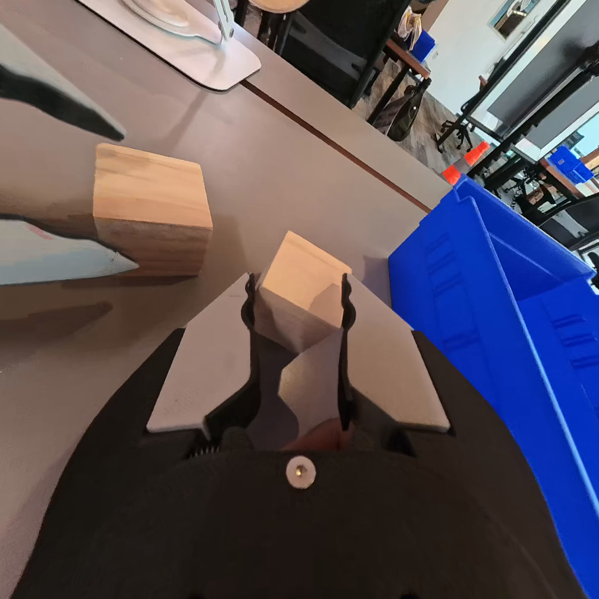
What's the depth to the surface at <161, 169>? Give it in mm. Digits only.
137
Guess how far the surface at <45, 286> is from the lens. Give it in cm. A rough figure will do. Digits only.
13
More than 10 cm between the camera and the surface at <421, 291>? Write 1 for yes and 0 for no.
1
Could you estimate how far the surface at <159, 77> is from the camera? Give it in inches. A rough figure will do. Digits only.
10
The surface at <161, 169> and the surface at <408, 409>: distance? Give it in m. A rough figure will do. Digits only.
0.16
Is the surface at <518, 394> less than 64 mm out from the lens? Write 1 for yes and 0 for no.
0
